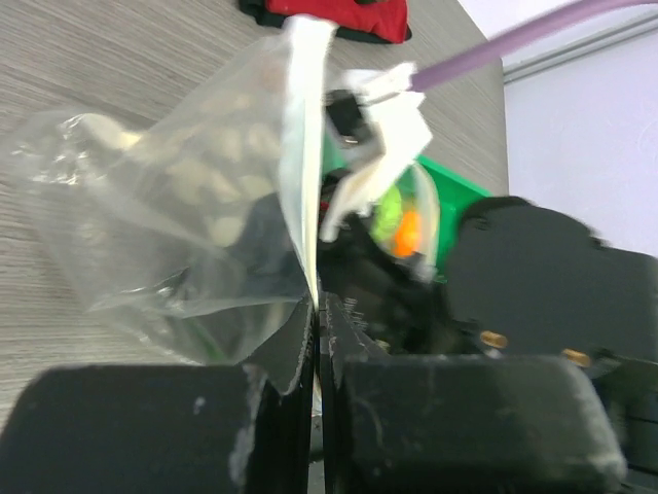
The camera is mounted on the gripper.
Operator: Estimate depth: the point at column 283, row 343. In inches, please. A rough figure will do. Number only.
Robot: 4
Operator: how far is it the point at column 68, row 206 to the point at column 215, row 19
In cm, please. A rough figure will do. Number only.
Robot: 21
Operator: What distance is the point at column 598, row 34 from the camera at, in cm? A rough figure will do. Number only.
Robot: 82
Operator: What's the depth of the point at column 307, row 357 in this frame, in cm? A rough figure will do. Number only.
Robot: 9
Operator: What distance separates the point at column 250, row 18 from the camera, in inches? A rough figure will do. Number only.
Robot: 15
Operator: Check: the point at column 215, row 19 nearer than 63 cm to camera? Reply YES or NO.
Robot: YES
